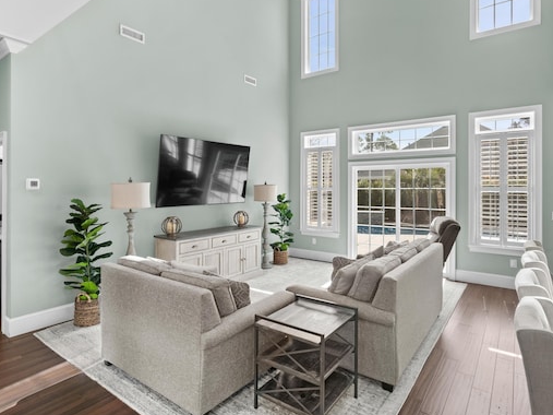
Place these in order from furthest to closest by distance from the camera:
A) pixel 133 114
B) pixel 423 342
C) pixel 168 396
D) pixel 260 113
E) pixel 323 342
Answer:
pixel 260 113 → pixel 133 114 → pixel 423 342 → pixel 168 396 → pixel 323 342

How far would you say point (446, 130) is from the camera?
219 inches

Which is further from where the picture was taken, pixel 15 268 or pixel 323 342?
pixel 15 268

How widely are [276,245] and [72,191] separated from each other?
3.78m

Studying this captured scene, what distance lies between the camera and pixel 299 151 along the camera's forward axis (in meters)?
7.19

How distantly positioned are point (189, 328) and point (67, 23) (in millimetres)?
3681

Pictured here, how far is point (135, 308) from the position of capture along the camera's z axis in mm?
2514

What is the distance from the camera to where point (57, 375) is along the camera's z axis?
2.77 metres

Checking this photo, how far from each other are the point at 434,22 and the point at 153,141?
497 centimetres

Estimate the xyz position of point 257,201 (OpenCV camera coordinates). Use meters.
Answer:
(-0.35, -0.12, 6.34)

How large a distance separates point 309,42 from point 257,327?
6.66 meters

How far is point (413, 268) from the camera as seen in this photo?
2786 millimetres

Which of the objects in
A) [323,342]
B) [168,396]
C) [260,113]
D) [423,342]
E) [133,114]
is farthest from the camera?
[260,113]

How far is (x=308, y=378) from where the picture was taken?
207cm

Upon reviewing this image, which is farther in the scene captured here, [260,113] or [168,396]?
[260,113]

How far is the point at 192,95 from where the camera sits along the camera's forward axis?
17.0ft

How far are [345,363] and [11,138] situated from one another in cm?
378

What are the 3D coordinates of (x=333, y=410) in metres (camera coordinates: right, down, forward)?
(0.38, 1.36, 2.30)

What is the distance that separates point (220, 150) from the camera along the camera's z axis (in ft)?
18.0

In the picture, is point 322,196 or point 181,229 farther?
point 322,196

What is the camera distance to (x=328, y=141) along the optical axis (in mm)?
6909

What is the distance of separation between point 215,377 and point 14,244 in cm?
269

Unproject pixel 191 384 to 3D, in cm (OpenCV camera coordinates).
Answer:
(-54, 112, 217)
